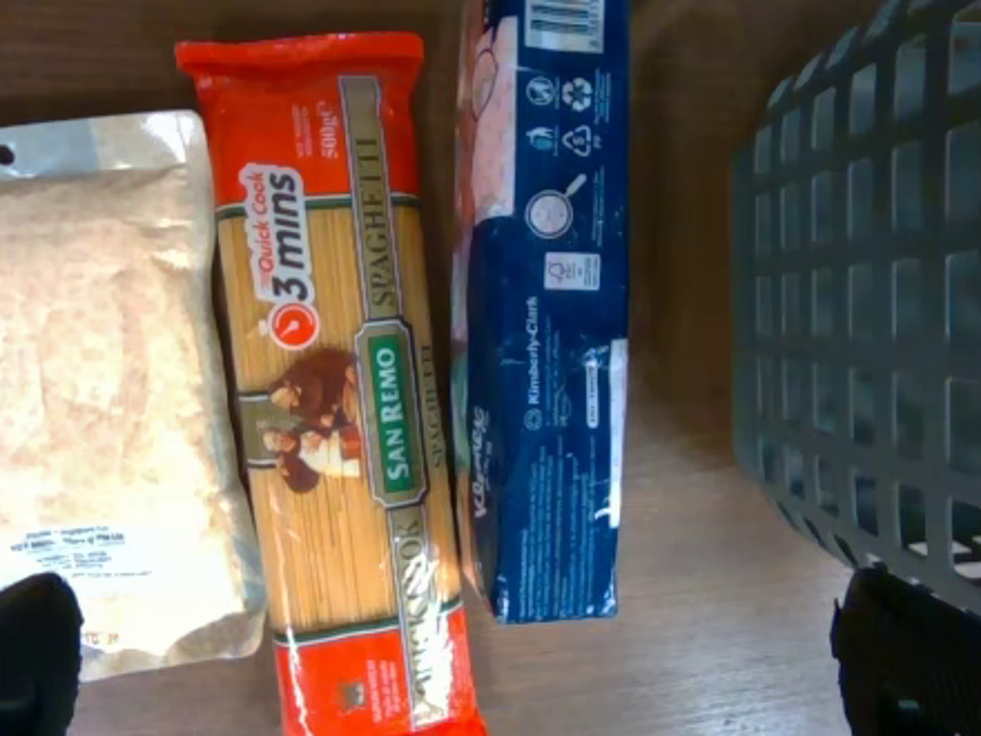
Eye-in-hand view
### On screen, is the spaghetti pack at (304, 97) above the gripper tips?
yes

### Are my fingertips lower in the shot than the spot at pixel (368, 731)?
no

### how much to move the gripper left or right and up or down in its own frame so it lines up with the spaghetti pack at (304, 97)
left by 7.2 centimetres and up by 3.8 centimetres

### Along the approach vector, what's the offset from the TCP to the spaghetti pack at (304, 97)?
24.0 centimetres

